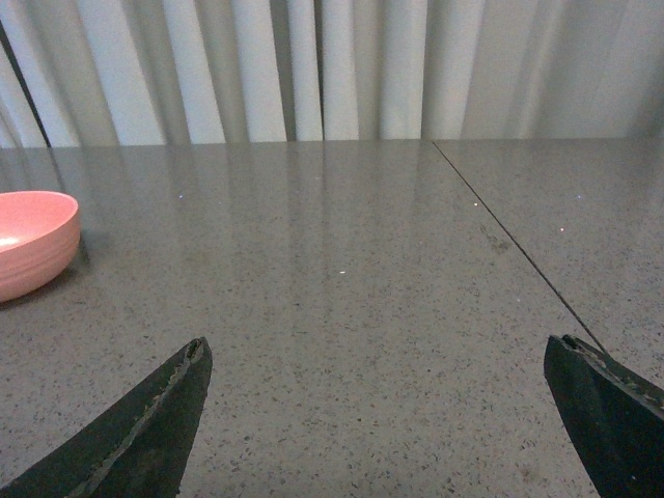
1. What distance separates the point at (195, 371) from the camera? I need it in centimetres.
Its depth is about 8.9 centimetres.
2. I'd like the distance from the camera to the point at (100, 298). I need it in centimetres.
32.6 centimetres from the camera.
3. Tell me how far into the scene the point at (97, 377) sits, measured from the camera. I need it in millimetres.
That's 255 millimetres.
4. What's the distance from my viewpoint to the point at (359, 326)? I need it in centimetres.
The depth is 29.4 centimetres.
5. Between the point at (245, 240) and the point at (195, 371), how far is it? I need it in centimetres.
~32.7 centimetres
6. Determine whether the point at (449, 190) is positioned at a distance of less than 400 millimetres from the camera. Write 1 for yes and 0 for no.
0
